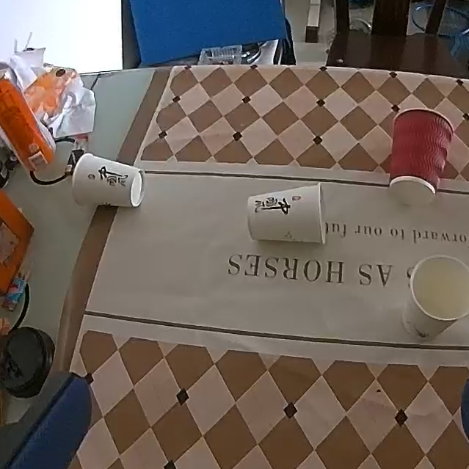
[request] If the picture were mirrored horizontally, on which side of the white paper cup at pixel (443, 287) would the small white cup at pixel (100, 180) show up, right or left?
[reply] right
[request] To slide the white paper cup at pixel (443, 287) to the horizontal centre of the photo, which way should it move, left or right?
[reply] left
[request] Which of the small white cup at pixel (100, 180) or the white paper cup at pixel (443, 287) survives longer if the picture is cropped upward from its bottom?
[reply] the small white cup
